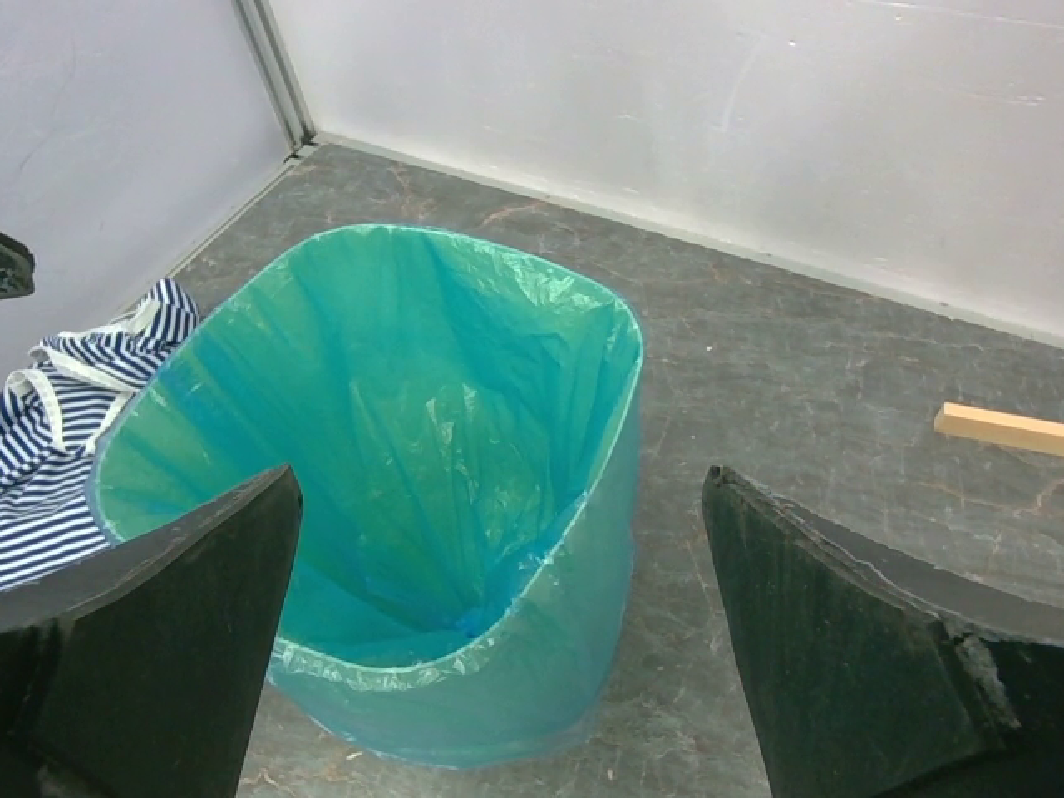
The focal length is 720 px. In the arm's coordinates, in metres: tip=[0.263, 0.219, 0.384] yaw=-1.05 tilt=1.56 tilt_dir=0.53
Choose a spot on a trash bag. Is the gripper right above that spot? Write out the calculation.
Trash bag: at (414, 364)
Where the gripper would land: below the image
Gap right in the image ≈ -0.082 m
Gap up in the image ≈ 0.218 m
Image right, in the arm's axes = (cos(yaw), sin(yaw)) = (cos(-1.05), sin(-1.05)) = (0.498, -0.867)
Image up, in the arm's axes = (-sin(yaw), cos(yaw)) = (0.867, 0.498)
Move = gap right × image right + gap up × image up = -0.082 × (0.498, -0.867) + 0.218 × (0.867, 0.498) = (0.148, 0.180) m
Goal = tip + move = (0.263, 0.219) + (0.148, 0.180) = (0.411, 0.399) m
Distance to move = √(0.148² + 0.180²) = 0.233 m
Lined up (within 0.02 m)? 0.233 ≥ 0.02, so no
